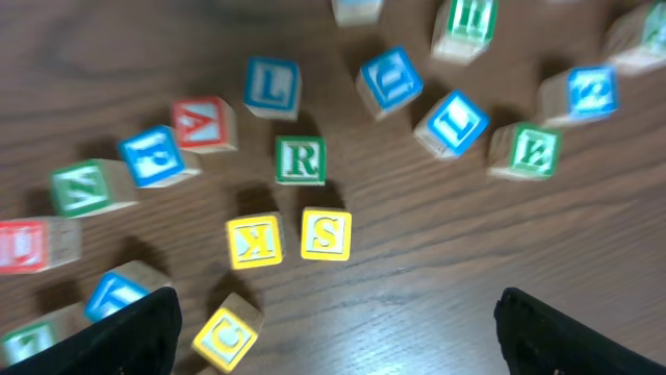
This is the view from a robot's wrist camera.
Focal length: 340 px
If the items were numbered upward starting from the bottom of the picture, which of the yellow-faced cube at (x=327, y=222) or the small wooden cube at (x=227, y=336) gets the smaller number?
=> the small wooden cube
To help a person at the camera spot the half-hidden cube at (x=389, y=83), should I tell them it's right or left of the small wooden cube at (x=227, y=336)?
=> right
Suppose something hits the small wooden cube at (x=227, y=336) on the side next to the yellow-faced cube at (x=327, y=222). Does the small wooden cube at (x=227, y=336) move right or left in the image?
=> left
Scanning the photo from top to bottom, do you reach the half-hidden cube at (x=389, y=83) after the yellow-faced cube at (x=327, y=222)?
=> no
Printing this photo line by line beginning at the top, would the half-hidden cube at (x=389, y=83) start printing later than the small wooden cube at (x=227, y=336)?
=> no
